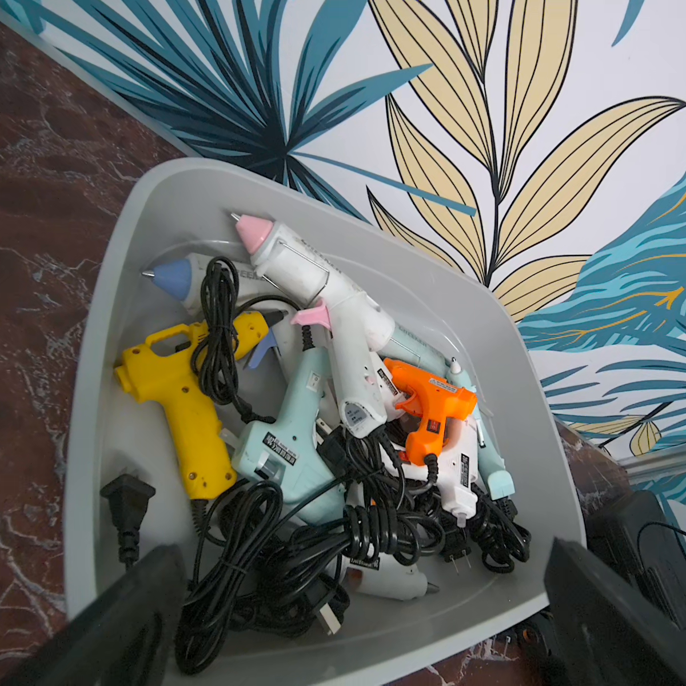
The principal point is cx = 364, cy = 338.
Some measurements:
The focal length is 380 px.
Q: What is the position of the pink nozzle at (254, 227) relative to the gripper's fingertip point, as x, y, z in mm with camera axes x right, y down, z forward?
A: -88, -135, 209
